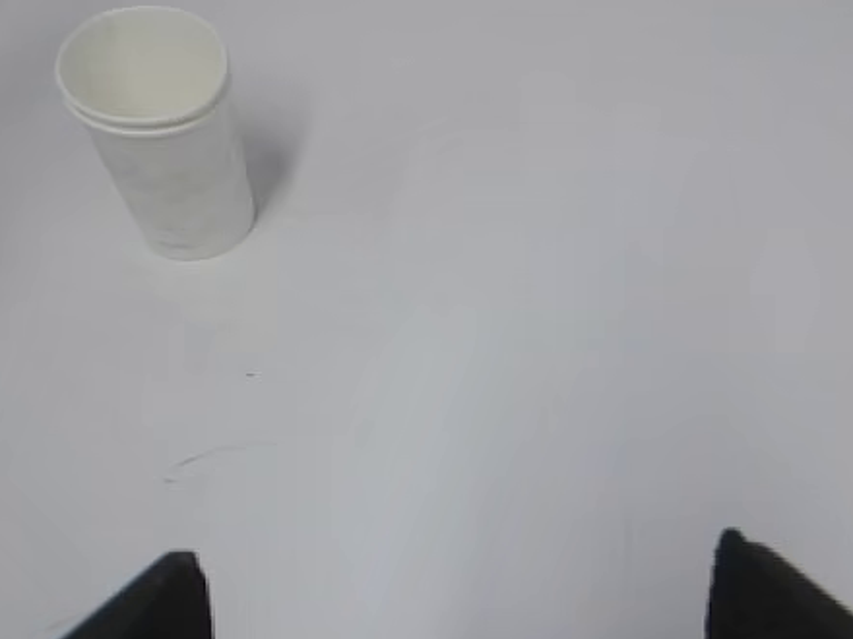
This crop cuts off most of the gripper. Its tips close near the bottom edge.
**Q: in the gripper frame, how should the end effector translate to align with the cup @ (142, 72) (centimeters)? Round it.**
left: 13, then up: 4

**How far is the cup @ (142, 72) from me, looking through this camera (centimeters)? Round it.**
41

